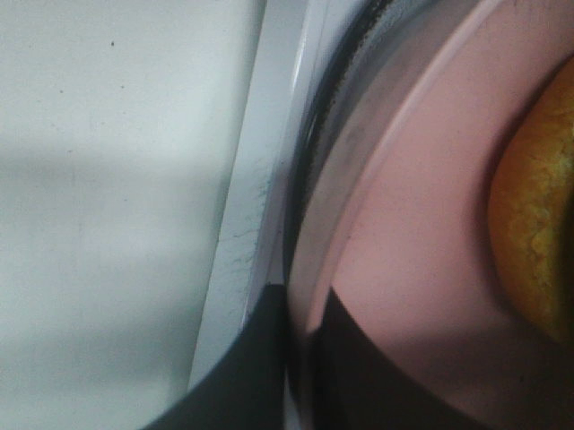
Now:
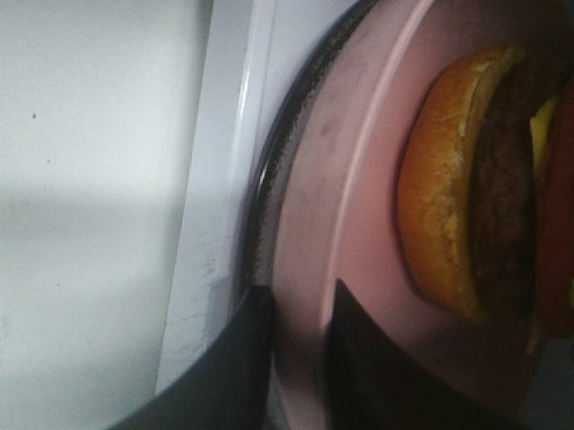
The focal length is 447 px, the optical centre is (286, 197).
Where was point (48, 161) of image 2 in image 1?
[123, 89]
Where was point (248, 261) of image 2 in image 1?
[296, 187]
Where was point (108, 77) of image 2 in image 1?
[176, 15]
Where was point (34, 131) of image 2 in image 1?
[113, 60]
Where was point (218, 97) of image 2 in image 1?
[276, 38]
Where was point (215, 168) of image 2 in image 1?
[270, 104]
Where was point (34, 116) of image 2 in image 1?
[113, 46]
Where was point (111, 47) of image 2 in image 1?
out of view
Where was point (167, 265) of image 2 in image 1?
[216, 194]
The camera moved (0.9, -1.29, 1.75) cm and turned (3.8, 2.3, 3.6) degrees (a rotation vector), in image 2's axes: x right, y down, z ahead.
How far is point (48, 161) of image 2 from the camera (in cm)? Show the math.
Match in image 1: (123, 89)
Lens distortion: small
Corrected for the turn = (123, 89) rotated by (-3.8, -2.3, -3.6) degrees = (99, 129)
Parallax in x = 99 − 48 = 51 px
Pixels from centre = 99 − 286 = -187 px
Depth = (focal length × move right − pixels from centre × move ahead) / parallax = (447 × 0.9 − (-187) × 1.75) / 51 = (402.3 − (-327.25)) / 51 = 729.55 / 51 = 14.3 cm
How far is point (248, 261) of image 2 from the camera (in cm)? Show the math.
Match in image 1: (296, 187)
Lens distortion: small
Corrected for the turn = (296, 187) rotated by (-3.8, -2.3, -3.6) degrees = (278, 217)
Parallax in y = 217 − 261 = -44 px
Pixels from centre = 217 − 197 = 20 px
Depth = (focal length × move down − pixels from centre × move ahead) / parallax = (447 × (-1.29) − 20 × 1.75) / (-44) = (-576.63 − 35) / (-44) = -611.63 / (-44) = 13.9 cm
